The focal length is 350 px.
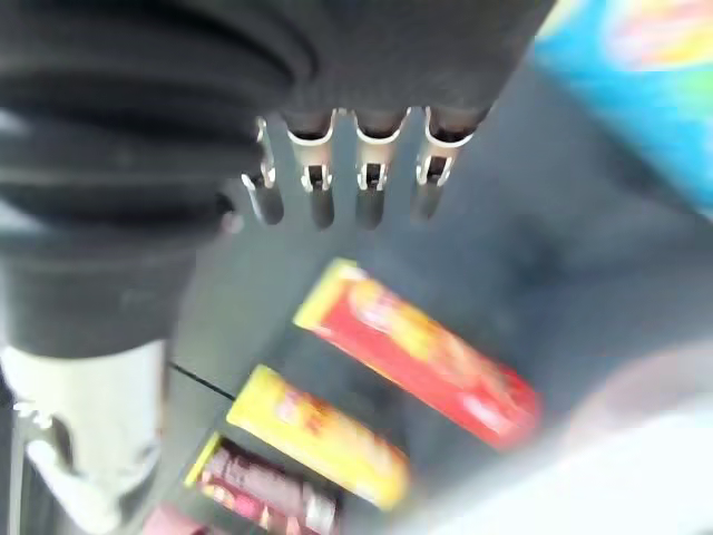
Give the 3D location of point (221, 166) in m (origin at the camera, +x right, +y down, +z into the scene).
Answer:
(-0.021, -0.021, 0.062)

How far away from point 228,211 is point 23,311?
0.04 metres

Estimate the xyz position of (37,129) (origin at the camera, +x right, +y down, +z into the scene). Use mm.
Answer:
(-40, -20, 46)

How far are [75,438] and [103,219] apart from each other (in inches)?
2.24

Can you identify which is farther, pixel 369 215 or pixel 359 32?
pixel 369 215

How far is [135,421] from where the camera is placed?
0.278ft

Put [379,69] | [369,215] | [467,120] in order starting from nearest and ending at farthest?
1. [379,69]
2. [467,120]
3. [369,215]

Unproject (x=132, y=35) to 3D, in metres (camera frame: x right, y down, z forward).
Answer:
(-0.026, -0.031, 0.044)

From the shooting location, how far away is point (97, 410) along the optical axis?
0.255ft

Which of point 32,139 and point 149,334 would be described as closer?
point 32,139

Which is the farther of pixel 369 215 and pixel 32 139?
pixel 369 215

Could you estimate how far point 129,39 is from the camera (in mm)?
44

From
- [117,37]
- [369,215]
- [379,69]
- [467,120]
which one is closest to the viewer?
[117,37]

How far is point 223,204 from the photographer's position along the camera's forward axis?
0.229ft

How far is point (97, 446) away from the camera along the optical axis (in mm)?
83

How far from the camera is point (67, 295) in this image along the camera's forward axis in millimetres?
61

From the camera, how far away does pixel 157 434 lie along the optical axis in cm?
9.9

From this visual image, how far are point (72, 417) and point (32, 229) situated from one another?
0.152 ft

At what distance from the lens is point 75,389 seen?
73 mm

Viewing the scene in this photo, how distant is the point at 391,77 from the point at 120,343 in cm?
7.4

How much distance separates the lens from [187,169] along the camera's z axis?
58mm

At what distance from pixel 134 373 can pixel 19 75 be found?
2.25 inches
